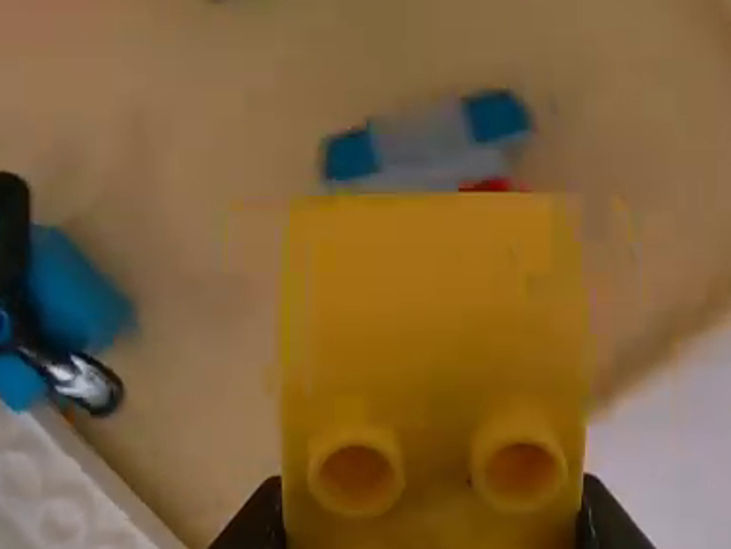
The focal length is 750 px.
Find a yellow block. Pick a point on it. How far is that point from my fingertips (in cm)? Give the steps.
Where the fingertips would meet: at (417, 521), depth: about 9.5 cm
Yellow block: at (438, 365), depth: about 7.8 cm
Forward = object depth - fingertip depth = 7.8 - 9.5 = -1.7 cm
Right of the fingertips: about 0.2 cm
Down from the fingertips: about -2.2 cm
Straight-line distance = sqrt(forward^2 + right^2 + down^2) = sqrt((-1.7)^2 + 0.2^2 + (-2.2)^2) = 2.8 cm
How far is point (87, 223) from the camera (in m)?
0.190
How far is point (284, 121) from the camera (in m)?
0.181
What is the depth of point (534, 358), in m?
0.078
